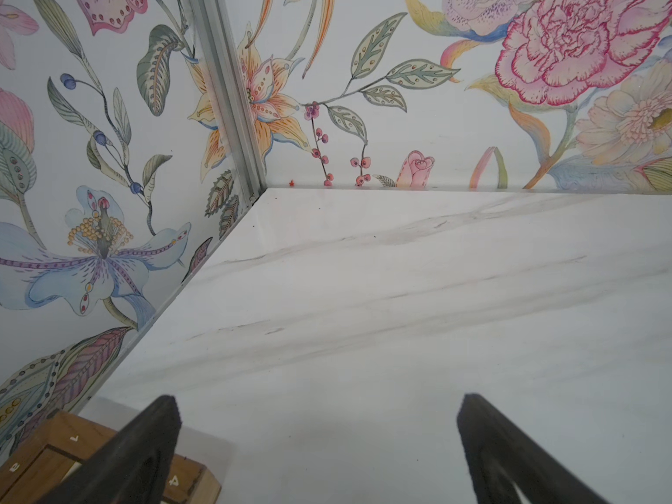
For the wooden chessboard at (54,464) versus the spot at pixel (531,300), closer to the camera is the wooden chessboard at (54,464).
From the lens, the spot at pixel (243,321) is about 275 millimeters away.
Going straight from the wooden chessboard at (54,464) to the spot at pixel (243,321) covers 146 millimeters.
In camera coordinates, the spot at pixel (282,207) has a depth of 430 millimeters.
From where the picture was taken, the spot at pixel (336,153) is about 463 millimeters away.
